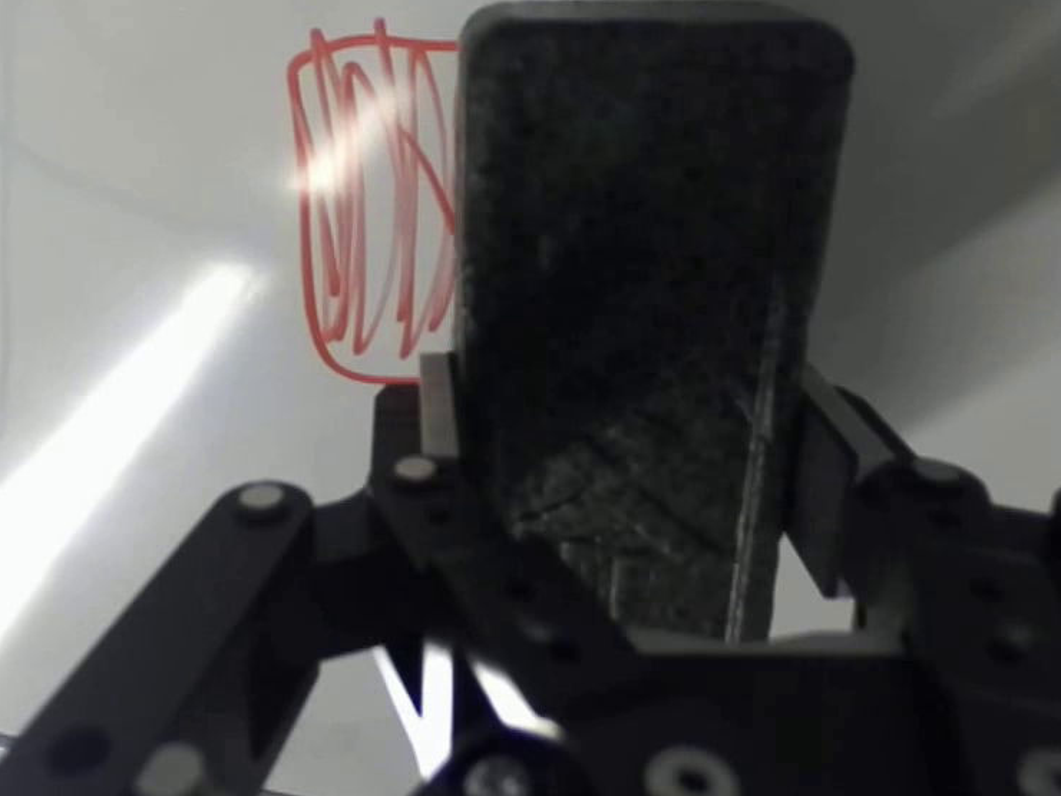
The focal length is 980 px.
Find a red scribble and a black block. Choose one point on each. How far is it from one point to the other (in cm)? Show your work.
Red scribble: pixel (374, 205), depth ≈ 20.5 cm
Black block: pixel (654, 178), depth ≈ 13.5 cm
Offset in the image plane ≈ 4.2 cm
Depth offset = 20.5 − 13.5 = 7.0 cm
Total distance = √(offset in the image plane² + depth offset²) = √(4.2² + 7.0²) = 8.2 cm
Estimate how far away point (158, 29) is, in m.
0.196
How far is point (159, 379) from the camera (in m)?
0.229
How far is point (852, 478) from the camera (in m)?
0.130
